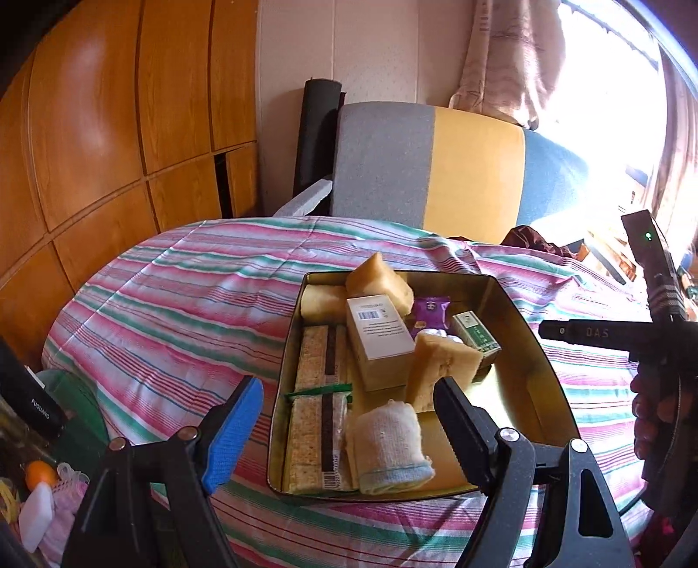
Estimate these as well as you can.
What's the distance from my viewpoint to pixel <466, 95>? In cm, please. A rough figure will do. 80 centimetres
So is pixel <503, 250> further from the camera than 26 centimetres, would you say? yes
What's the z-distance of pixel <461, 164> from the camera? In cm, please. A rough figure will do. 84 centimetres
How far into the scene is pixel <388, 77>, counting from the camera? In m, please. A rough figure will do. 0.88 metres
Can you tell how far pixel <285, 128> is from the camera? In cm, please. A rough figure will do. 112 centimetres
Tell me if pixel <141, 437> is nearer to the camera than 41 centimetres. yes
